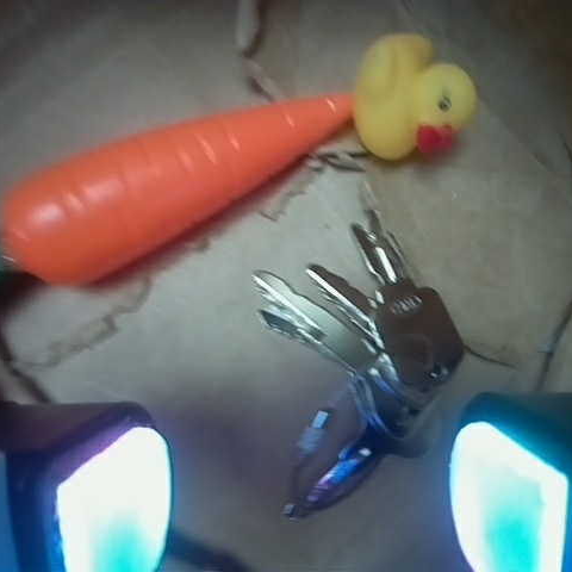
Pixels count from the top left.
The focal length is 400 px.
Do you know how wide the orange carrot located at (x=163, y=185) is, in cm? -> 2.4 cm.
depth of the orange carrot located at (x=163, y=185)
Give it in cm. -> 9.0 cm.
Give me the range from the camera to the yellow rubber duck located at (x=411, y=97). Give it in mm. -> 95 mm.
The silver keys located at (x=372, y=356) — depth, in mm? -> 111 mm.
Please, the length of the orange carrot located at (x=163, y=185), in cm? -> 9.4 cm.
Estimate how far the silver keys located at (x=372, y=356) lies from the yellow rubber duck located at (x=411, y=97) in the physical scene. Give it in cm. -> 6.8 cm.
